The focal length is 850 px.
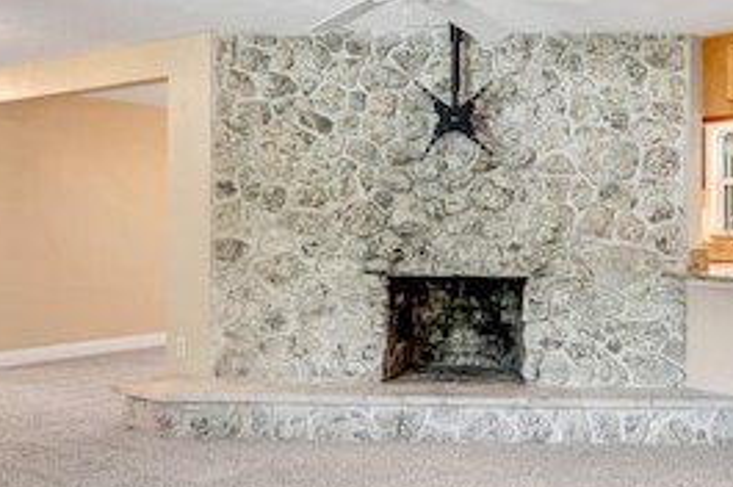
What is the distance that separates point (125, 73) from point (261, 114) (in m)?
1.23

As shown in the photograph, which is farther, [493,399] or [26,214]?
[26,214]

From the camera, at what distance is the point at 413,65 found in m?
5.31

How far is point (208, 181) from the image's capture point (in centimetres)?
557

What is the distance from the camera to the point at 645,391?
189 inches

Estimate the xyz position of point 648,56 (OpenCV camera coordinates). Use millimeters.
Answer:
(1695, -1122, 4882)

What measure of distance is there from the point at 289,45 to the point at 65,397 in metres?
3.03

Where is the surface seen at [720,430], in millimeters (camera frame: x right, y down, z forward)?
(2009, 1066, 4573)

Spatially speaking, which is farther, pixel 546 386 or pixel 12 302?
pixel 12 302

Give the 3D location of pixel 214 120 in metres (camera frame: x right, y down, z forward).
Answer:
(-0.89, -0.76, 5.54)

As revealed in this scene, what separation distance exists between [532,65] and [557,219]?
954 mm

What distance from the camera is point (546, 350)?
5.08m

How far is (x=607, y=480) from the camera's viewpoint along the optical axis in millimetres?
4046

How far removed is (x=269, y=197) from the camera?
18.1ft

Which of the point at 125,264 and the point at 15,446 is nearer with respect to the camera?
the point at 15,446

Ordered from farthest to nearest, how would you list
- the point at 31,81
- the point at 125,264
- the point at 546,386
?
the point at 125,264 → the point at 31,81 → the point at 546,386

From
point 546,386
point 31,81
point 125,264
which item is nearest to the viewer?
point 546,386

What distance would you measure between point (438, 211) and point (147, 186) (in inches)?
177

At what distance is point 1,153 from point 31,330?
1.55 metres

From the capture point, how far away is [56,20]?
531 cm

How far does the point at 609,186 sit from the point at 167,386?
2923 mm

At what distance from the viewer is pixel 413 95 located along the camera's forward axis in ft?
17.4

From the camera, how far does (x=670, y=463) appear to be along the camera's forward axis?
4.25m
